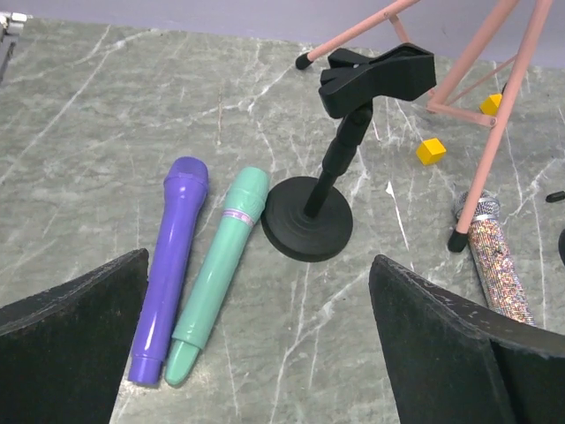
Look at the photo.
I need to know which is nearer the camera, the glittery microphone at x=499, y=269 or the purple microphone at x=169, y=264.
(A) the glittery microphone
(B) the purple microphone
B
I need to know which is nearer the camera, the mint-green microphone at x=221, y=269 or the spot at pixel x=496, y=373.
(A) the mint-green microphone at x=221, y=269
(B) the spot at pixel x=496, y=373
B
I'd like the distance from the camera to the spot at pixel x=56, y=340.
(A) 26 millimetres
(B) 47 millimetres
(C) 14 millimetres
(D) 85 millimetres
D
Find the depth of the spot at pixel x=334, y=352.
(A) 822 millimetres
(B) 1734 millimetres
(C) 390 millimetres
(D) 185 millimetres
C
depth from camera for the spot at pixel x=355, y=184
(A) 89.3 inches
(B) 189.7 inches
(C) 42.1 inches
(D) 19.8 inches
D
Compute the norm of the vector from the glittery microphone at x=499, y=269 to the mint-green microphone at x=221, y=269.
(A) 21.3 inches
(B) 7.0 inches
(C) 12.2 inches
C
